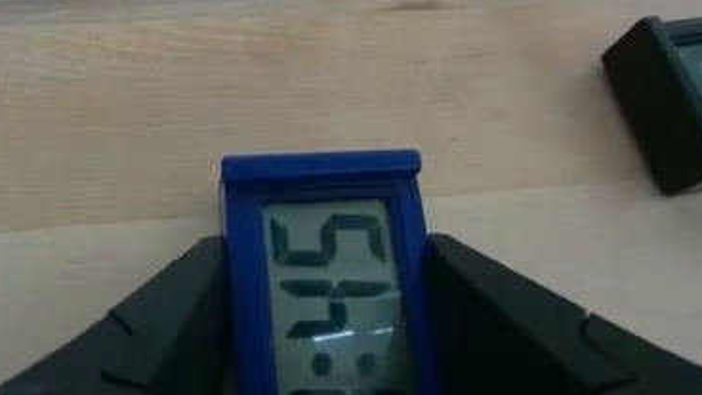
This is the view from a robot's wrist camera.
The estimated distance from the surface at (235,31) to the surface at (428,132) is 4.5 cm.
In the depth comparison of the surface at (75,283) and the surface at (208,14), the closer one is the surface at (75,283).
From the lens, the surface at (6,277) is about 10.0 cm away.
